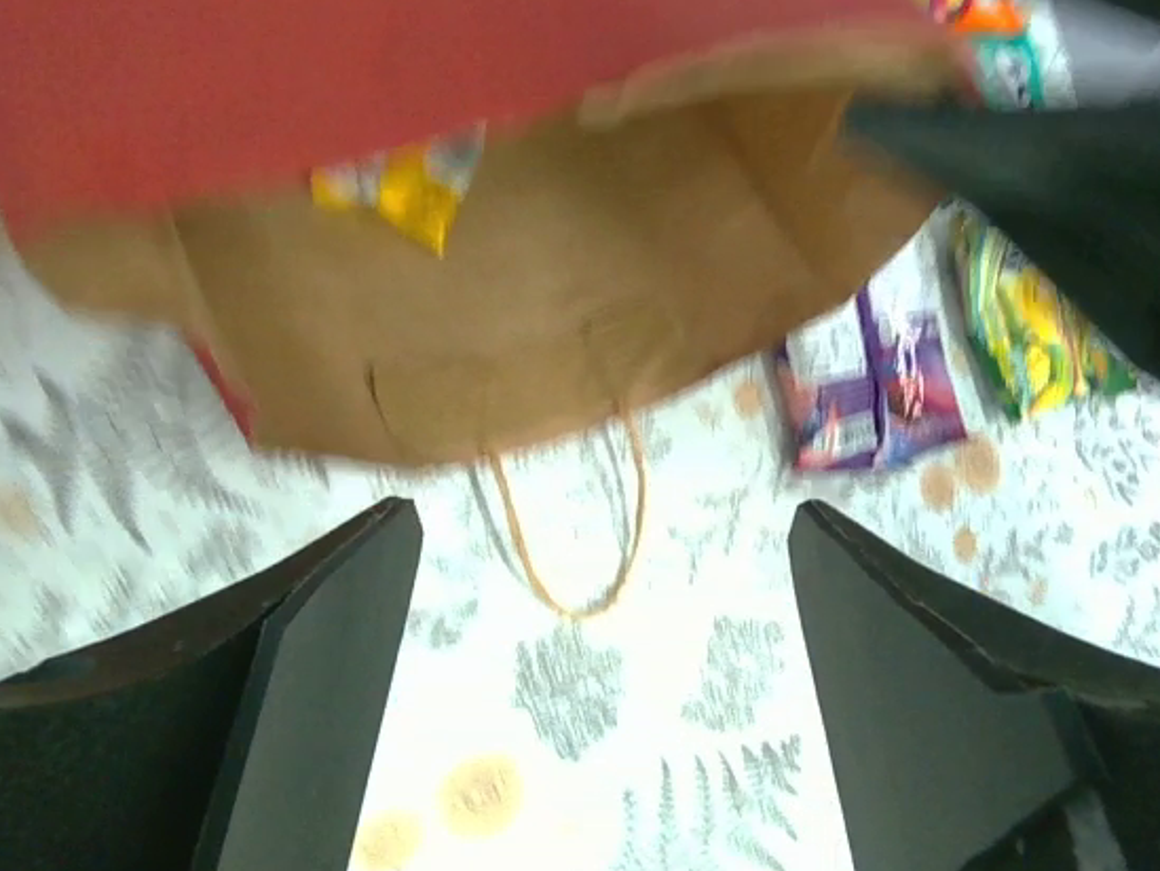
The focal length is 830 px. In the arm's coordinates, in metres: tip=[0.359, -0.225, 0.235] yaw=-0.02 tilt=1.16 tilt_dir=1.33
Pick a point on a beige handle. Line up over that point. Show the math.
Beige handle: at (609, 595)
Spot straight below the gripper: (364, 570)
Gap right in the picture ≈ 0.114 m
Gap up in the picture ≈ -0.010 m
Picture right, in the arm's axes = (cos(yaw), sin(yaw)) = (cos(-0.02), sin(-0.02)) = (1.000, -0.020)
Picture up, in the arm's axes = (-sin(yaw), cos(yaw)) = (0.020, 1.000)
Move = gap right · picture right + gap up · picture up = 0.114 · (1.000, -0.020) + (-0.010) · (0.020, 1.000) = (0.114, -0.012) m
Target = tip + move = (0.359, -0.225) + (0.114, -0.012) = (0.473, -0.237) m
Length of the move = √(0.114² + (-0.012)²) = 0.115 m
Lined up before moving (within 0.02 m)? 0.115 ≥ 0.02, so no
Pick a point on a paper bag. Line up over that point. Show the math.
Paper bag: at (647, 233)
Spot straight below the gripper: (364, 570)
Gap right in the picture ≈ 0.130 m
Gap up in the picture ≈ 0.178 m
Picture right, in the arm's axes = (cos(yaw), sin(yaw)) = (cos(-0.02), sin(-0.02)) = (1.000, -0.020)
Picture up, in the arm's axes = (-sin(yaw), cos(yaw)) = (0.020, 1.000)
Move = gap right · picture right + gap up · picture up = 0.130 · (1.000, -0.020) + 0.178 · (0.020, 1.000) = (0.134, 0.175) m
Target = tip + move = (0.359, -0.225) + (0.134, 0.175) = (0.493, -0.050) m
Length of the move = √(0.134² + 0.175²) = 0.220 m
Lined up before moving (within 0.02 m)? 0.220 ≥ 0.02, so no
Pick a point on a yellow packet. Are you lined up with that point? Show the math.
Yellow packet: at (413, 187)
Spot straight below the gripper: (364, 570)
Gap right in the picture ≈ 0.007 m
Gap up in the picture ≈ 0.173 m
Picture right, in the arm's axes = (cos(yaw), sin(yaw)) = (cos(-0.02), sin(-0.02)) = (1.000, -0.020)
Picture up, in the arm's axes = (-sin(yaw), cos(yaw)) = (0.020, 1.000)
Move = gap right · picture right + gap up · picture up = 0.007 · (1.000, -0.020) + 0.173 · (0.020, 1.000) = (0.010, 0.173) m
Target = tip + move = (0.359, -0.225) + (0.010, 0.173) = (0.369, -0.052) m
Length of the move = √(0.010² + 0.173²) = 0.173 m
Lined up (within 0.02 m)? 0.173 ≥ 0.02, so no
